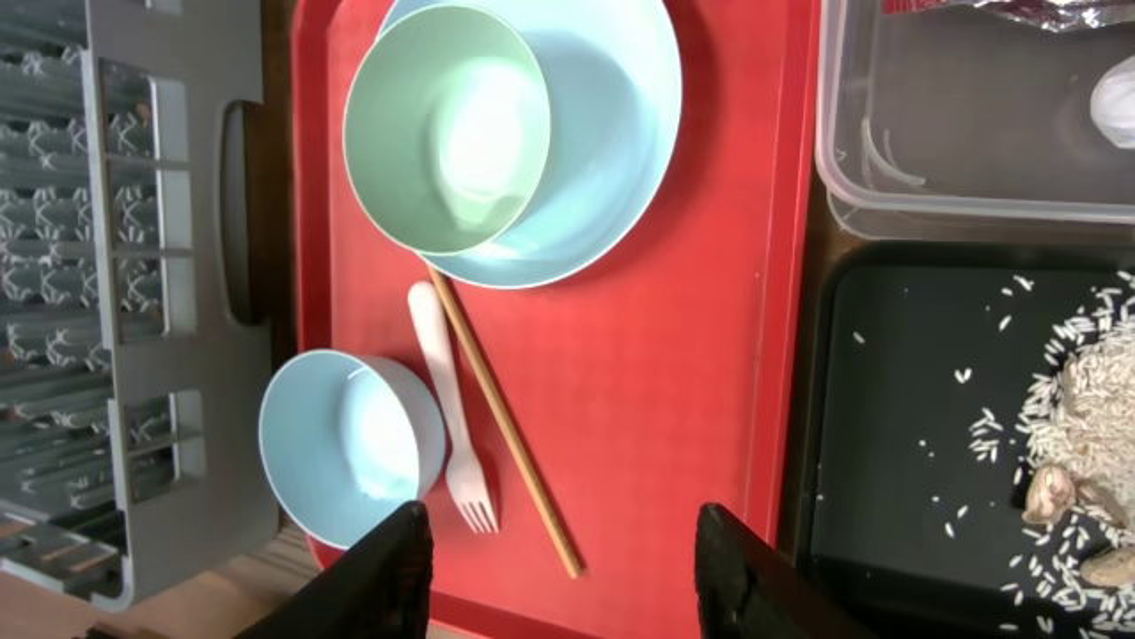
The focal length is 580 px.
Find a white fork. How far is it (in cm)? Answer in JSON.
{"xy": [463, 471], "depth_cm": 34.4}
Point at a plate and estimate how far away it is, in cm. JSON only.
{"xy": [605, 43], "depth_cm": 28.8}
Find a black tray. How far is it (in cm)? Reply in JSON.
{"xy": [915, 579], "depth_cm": 27.0}
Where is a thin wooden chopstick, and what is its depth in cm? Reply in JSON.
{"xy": [454, 313], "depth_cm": 33.7}
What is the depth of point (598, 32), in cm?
28.9
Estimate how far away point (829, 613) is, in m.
0.060
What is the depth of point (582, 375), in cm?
32.0
